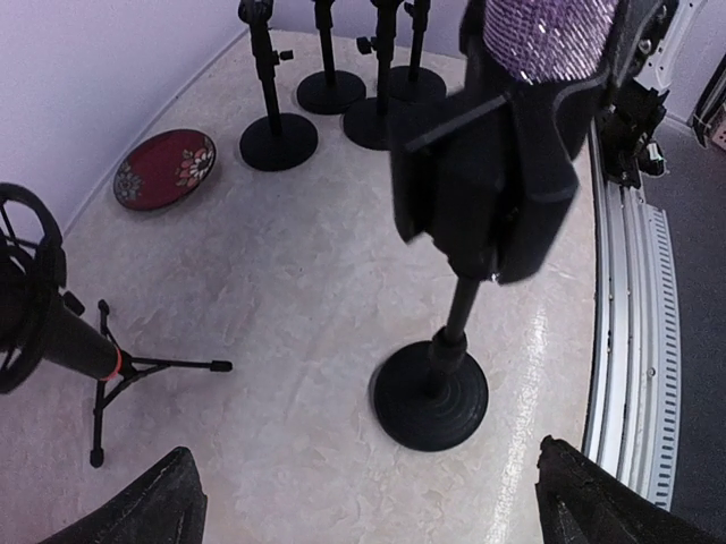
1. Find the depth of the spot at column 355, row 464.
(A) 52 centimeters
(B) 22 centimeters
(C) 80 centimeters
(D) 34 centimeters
D
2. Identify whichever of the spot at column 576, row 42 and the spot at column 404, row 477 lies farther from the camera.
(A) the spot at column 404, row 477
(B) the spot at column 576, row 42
A
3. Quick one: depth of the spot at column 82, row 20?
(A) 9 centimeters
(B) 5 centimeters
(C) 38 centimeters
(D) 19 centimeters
C
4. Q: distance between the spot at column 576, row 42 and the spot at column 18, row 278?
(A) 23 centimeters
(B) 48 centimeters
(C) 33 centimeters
A
